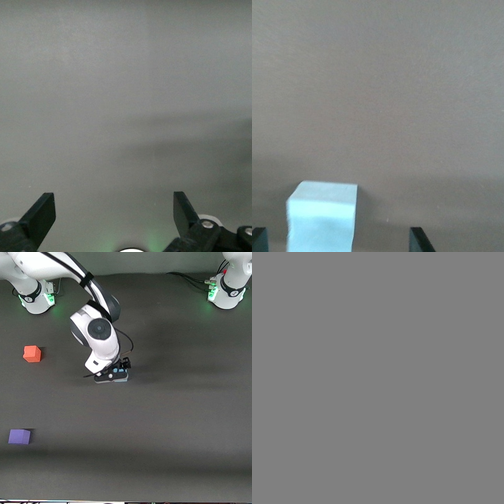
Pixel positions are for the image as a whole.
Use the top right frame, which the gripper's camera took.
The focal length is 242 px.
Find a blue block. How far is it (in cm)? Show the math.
Position in the image: (322, 223)
Edge pixels: (287, 220), (354, 225)
Size in pixels = √((354 - 287)² + (225 - 220)²) = 67 px
True size ≈ 6.2 cm
Distance from the camera = focal length · true size / size in pixels = 242 · 6.2 / 67 = 22.4 cm
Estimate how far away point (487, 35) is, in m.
0.247
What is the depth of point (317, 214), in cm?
21.7
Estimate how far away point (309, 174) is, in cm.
27.3
